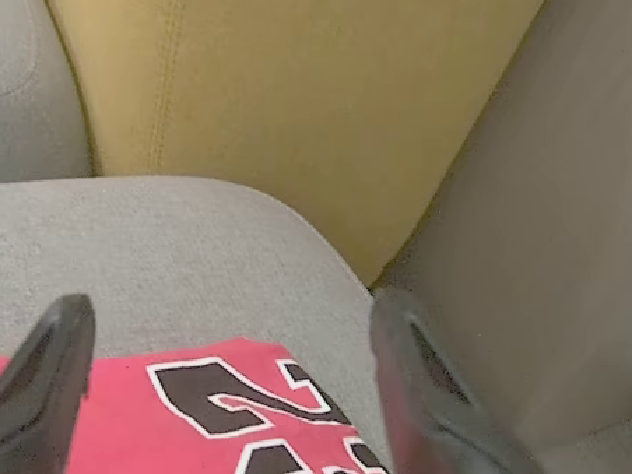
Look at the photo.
[request] How much distance separates the camera from pixel x=161, y=56? A rough figure will do.
[reply] 43 cm
[request] I want to know how far pixel x=491, y=196 is from the camera. A rough figure will do.
[reply] 63 cm
[request] camera distance: pixel x=197, y=85 less than pixel x=512, y=193? (yes/no)
[reply] Yes
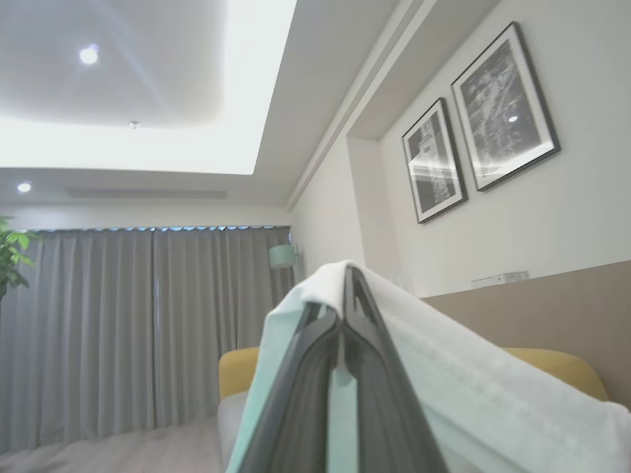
[request] How much distance separates the camera from pixel x=198, y=134? A rough figure will do.
[reply] 286 cm
[request] I want to know how far pixel x=62, y=100 is from the camera. A rough figure will do.
[reply] 239 cm
[request] camera distance: pixel x=71, y=454 less than pixel x=362, y=118? (yes/no)
[reply] No
